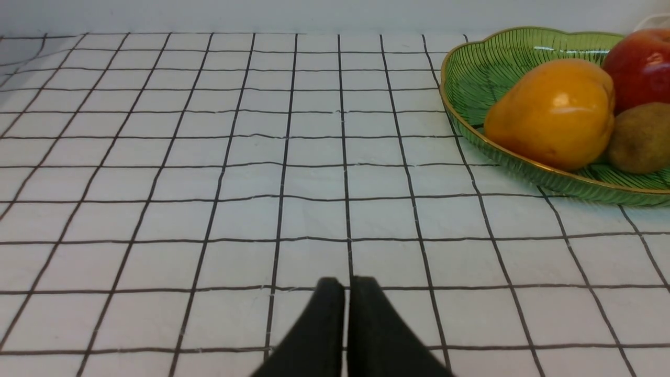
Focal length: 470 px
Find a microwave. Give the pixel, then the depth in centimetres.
I can't see the microwave here.

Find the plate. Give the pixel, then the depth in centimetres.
(471,78), 44.6cm

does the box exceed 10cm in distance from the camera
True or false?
I'd need a view that shows the box, and this one doesn't.

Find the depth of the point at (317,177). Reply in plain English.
35.7cm or so.

